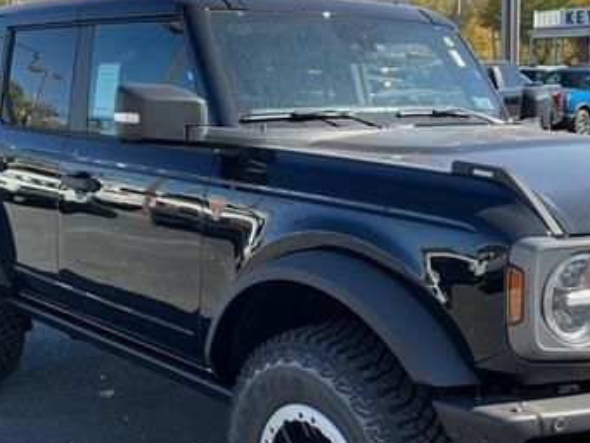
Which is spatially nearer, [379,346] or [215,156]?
[379,346]

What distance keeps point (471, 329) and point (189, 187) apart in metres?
1.34

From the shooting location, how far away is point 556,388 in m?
2.41

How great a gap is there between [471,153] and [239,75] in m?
0.97

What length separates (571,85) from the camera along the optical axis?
22.9 meters

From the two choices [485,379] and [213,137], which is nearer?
[485,379]

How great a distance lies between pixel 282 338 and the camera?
2.92 meters

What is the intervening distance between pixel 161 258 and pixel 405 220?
1.26 m

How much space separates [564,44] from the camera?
50.9 m

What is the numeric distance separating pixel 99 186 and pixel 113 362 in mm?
2054

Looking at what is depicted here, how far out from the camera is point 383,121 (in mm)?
3682

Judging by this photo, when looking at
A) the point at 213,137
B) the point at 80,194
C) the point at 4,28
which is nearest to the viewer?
the point at 213,137

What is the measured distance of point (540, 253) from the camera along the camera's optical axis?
2231 mm

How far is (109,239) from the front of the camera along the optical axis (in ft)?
12.5

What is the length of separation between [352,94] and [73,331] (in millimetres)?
1683

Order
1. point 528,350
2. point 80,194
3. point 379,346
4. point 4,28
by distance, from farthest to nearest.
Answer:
point 4,28
point 80,194
point 379,346
point 528,350

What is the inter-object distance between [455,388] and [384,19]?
217cm

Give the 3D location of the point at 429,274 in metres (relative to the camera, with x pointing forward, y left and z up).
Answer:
(2.47, -0.38, -0.15)

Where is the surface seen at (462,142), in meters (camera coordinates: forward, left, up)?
(3.35, -0.63, 0.30)

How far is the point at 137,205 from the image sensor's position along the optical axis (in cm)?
359

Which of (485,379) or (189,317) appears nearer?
(485,379)

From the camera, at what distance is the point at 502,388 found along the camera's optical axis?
2.43 m

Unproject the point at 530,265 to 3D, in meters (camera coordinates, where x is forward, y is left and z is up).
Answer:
(2.23, -0.60, -0.11)
